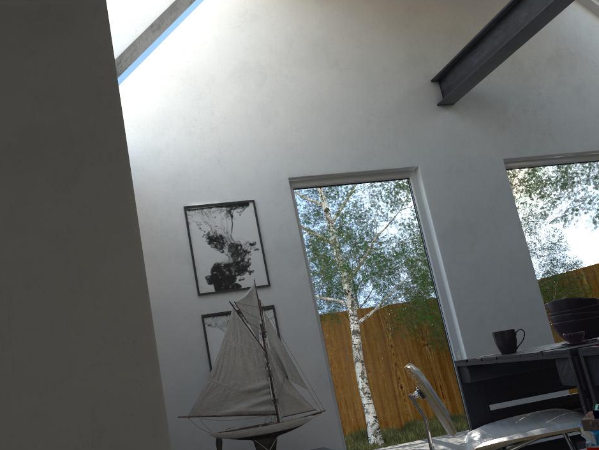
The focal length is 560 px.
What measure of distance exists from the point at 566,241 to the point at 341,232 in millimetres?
1756

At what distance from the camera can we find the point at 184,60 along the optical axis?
12.6 ft

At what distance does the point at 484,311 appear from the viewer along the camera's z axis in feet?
13.1

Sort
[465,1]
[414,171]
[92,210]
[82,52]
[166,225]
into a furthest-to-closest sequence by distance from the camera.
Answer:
[465,1] → [414,171] → [166,225] → [82,52] → [92,210]

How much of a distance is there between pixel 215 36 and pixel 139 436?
10.4ft

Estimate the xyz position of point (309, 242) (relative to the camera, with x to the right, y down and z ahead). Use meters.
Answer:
(0.06, 0.12, 3.83)

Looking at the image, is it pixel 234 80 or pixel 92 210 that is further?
pixel 234 80

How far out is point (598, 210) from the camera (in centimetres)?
463

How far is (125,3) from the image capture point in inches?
106

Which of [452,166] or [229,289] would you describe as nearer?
[229,289]

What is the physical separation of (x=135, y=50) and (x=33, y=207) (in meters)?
1.46

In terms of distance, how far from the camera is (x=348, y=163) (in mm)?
3991

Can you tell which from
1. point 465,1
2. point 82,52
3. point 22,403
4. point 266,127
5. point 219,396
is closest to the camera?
point 22,403

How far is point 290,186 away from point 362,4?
1585mm

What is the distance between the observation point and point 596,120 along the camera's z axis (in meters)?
4.78

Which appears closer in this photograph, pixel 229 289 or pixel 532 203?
pixel 229 289

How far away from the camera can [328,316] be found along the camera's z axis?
3.71m

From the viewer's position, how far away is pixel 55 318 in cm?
145

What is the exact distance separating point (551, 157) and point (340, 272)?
200cm

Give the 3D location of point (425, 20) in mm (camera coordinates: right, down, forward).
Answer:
(959, -1550, 4564)

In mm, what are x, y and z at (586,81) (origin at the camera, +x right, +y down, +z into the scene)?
(2255, -1122, 4871)

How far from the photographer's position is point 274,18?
4151 mm

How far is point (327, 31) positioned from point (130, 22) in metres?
1.93
